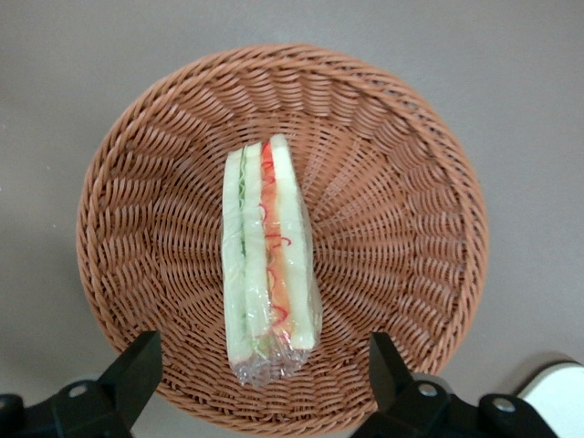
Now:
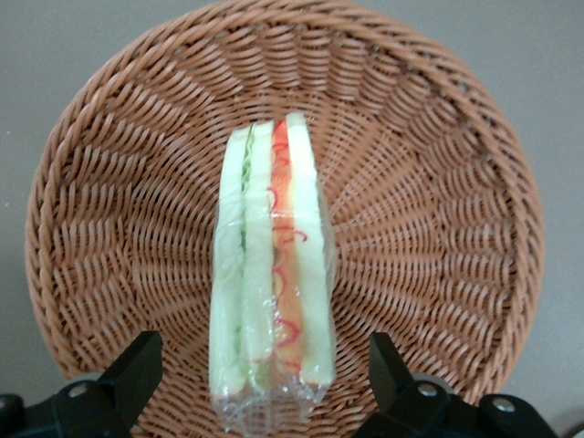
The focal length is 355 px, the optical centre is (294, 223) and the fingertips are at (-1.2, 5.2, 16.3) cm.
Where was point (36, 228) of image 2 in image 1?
[85, 246]
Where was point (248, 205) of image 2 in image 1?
[245, 219]
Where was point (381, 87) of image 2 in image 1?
[347, 106]
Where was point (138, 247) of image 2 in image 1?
[163, 252]
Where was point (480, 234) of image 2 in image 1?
[440, 221]
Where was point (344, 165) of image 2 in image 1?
[324, 172]
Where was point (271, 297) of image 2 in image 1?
[264, 292]
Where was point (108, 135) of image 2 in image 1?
[130, 168]
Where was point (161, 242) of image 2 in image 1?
[181, 246]
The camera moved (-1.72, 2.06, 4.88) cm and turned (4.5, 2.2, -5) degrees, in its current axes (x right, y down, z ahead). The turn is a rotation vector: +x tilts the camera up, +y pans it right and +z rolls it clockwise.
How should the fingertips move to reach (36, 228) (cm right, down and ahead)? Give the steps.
In image 1: (85, 246)
Lens distortion: small
With the camera's turn undone = (85, 246) rotated by (-4.5, -2.2, 5) degrees = (62, 256)
Shift in y = 256 - 228 = 28 px
Pixels from centre = 256 - 223 = 33 px
Depth = (focal length · move down - pixels from centre · move ahead) / shift = (355 · 2.06 - 33 · 4.88) / 28 = (731.3 - 161.04) / 28 = 570.26 / 28 = 20.4 cm
Right of the camera = (x - centre x) · depth / focal length = (36 - 294) · 20.4 / 355 = -14.8 cm
Down from the camera = (y - centre y) · depth / focal length = (228 - 223) · 20.4 / 355 = 0.3 cm
From the fingertips = (right, down, depth) - fingertips = (-14.8, 0.3, 20.4) - (-1.2, 5.2, 16.3) = (-13.6, -4.9, 4.1) cm
Would closing now pinch that exact spot? no
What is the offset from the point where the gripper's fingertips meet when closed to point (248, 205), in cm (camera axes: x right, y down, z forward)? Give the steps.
In image 1: (245, 219)
Lens distortion: small
With the camera's turn undone = (245, 219) rotated by (-4.5, -2.2, 5) degrees = (230, 242)
Shift in y = 242 - 205 = 37 px
Pixels from centre = 242 - 223 = 19 px
Depth = (focal length · move down - pixels from centre · move ahead) / shift = (355 · 2.06 - 19 · 4.88) / 37 = (731.3 - 92.72) / 37 = 638.58 / 37 = 17.3 cm
Right of the camera = (x - centre x) · depth / focal length = (248 - 294) · 17.3 / 355 = -2.2 cm
Down from the camera = (y - centre y) · depth / focal length = (205 - 223) · 17.3 / 355 = -0.9 cm
From the fingertips = (right, down, depth) - fingertips = (-2.2, -0.9, 17.3) - (-1.2, 5.2, 16.3) = (-1.0, -6.1, 1.0) cm
Would closing now pinch that exact spot? no
